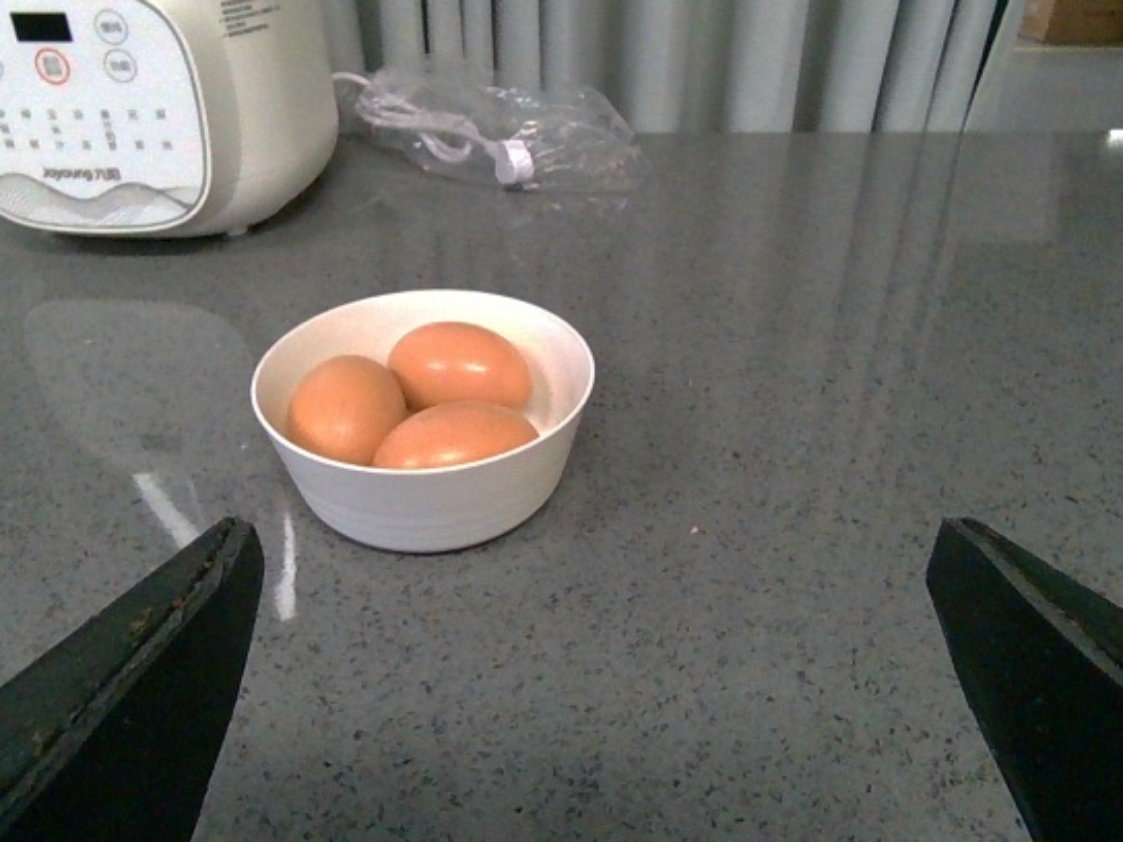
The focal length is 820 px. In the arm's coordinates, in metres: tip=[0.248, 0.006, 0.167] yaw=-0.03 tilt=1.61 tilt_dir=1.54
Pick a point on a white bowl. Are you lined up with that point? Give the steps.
White bowl: at (436, 510)
Going straight down, the gripper lands: below the image
Offset right in the image ≈ -0.035 m
Offset up in the image ≈ 0.121 m
Image right, in the arm's axes = (cos(yaw), sin(yaw)) = (cos(-0.03), sin(-0.03)) = (1.000, -0.030)
Image up, in the arm's axes = (-sin(yaw), cos(yaw)) = (0.030, 1.000)
Move = offset right × image right + offset up × image up = -0.035 × (1.000, -0.030) + 0.121 × (0.030, 1.000) = (-0.031, 0.122) m
New position = tip + move = (0.248, 0.006) + (-0.031, 0.122) = (0.217, 0.128) m
Distance to move = √((-0.031)² + 0.122²) = 0.126 m
Lined up (within 0.02 m)? 0.126 ≥ 0.02, so no
